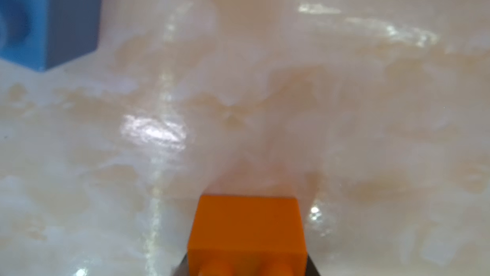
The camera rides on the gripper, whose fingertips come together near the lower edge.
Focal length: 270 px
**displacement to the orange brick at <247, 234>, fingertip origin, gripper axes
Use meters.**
right 0.002 meters, up 0.028 meters and back 0.010 meters

